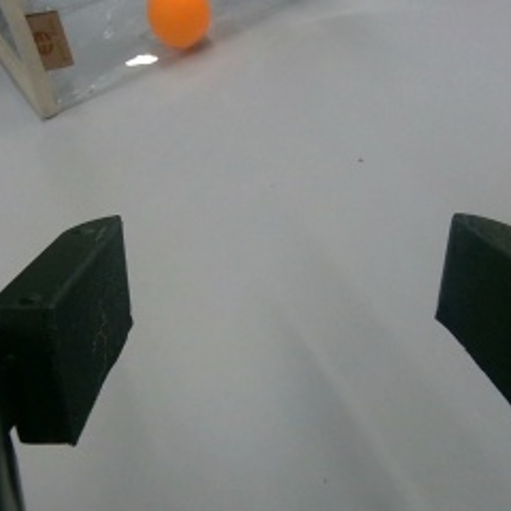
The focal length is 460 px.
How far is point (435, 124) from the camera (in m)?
0.245
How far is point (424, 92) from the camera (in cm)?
25.9
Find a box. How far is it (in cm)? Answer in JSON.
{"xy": [41, 50], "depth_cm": 26.5}
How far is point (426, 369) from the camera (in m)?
0.176
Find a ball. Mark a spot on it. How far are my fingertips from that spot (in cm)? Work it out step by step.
Where the fingertips would meet: pixel (289, 282), depth ≈ 11.2 cm
Ball: pixel (179, 22), depth ≈ 28.7 cm
Ahead = object depth - fingertip depth = 28.7 - 11.2 = 17.5 cm
Right of the fingertips ≈ -5.4 cm
Down from the fingertips ≈ -15.1 cm
Straight-line distance = √(ahead² + right² + down²) = √(17.5² + (-5.4)² + (-15.1)²) = 23.7 cm
